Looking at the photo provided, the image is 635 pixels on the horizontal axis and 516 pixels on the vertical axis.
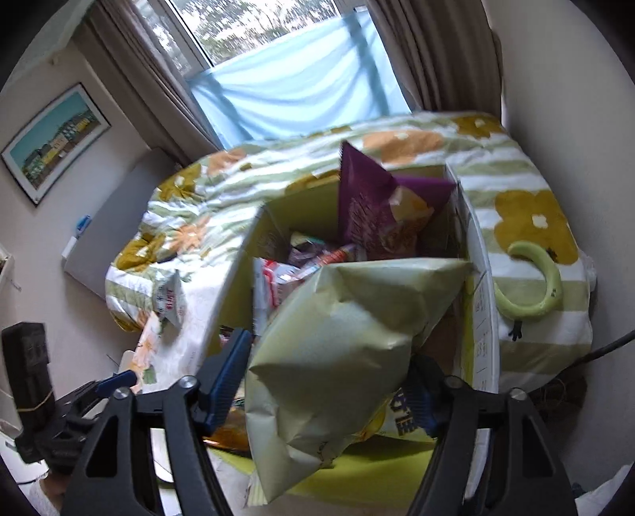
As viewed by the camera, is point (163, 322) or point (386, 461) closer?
point (386, 461)

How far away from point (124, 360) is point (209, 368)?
0.556 m

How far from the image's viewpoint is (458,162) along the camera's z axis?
641mm

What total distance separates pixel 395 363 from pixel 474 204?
646 millimetres

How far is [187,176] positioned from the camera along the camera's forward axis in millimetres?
1197

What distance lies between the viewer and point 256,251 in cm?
30.6

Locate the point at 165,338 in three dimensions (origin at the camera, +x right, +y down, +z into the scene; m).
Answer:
(-0.330, 0.147, 0.438)

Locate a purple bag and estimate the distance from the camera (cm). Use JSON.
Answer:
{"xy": [373, 206], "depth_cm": 21.6}

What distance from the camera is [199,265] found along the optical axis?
34.85 inches

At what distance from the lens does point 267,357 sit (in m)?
0.076

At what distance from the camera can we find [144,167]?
4.059ft

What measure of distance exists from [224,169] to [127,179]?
2.377ft

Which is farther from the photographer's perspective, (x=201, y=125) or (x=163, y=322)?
(x=201, y=125)

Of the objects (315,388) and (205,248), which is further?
(205,248)

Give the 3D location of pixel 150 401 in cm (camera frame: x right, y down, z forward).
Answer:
(-5.8, 4.5, 6.0)

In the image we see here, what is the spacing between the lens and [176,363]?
388mm

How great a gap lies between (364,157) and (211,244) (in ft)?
2.786

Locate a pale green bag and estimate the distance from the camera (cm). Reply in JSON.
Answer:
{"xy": [349, 337], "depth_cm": 7.5}

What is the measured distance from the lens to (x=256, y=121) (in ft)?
4.470
